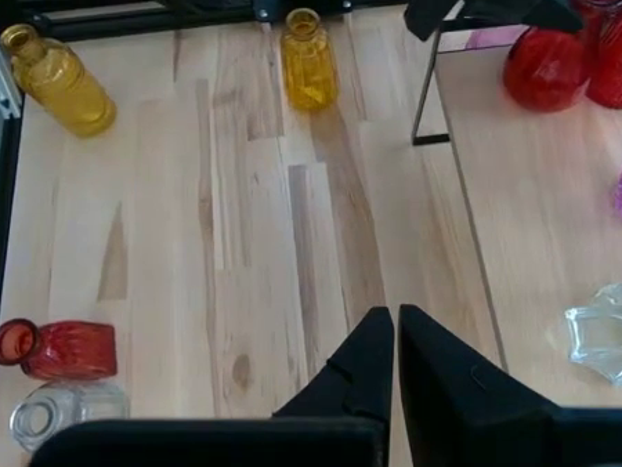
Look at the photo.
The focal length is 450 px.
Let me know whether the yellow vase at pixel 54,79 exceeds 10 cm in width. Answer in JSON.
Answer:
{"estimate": false}
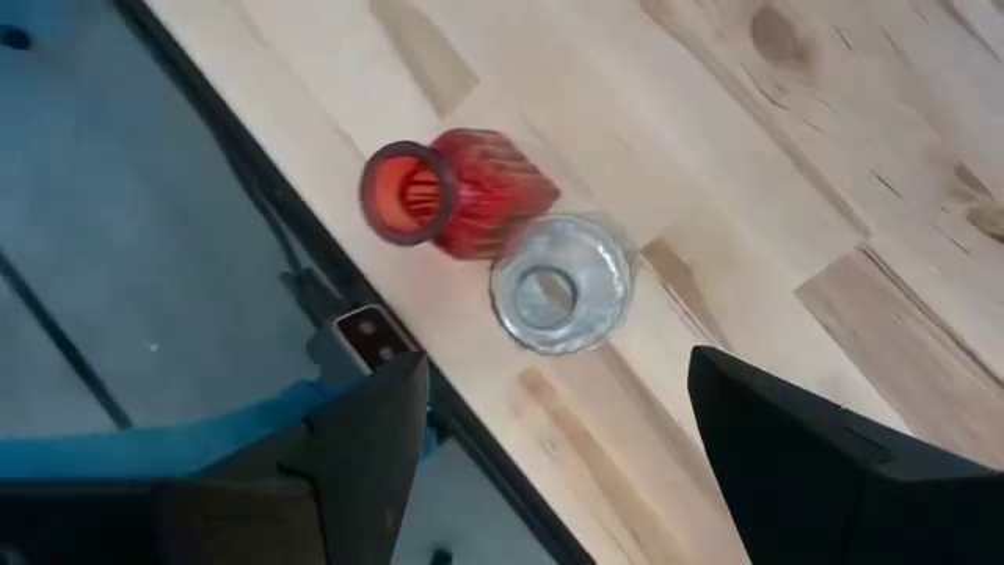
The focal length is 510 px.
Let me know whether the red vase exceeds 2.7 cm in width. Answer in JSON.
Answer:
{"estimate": true}
